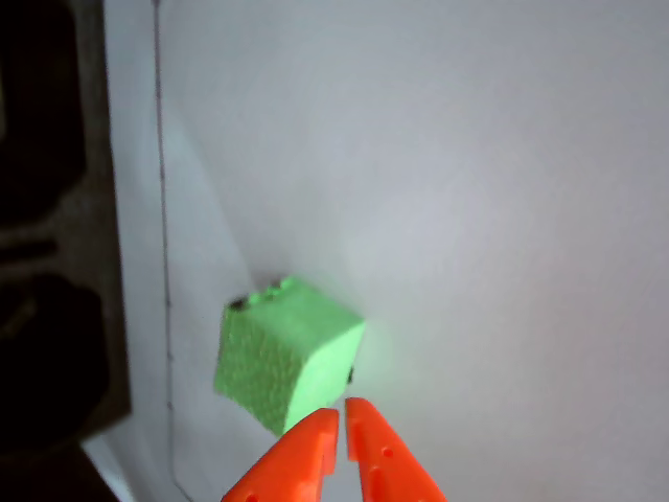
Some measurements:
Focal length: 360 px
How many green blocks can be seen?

One green block.

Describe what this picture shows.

A gripper's two fingers are near a block on a pale surface, with a thin dark line and a dark object with black openings along the left side.

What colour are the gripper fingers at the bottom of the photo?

The gripper fingers are orange-red.

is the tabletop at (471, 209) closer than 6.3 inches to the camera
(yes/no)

yes

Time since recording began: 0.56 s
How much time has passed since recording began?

0.56 seconds have passed since recording began.

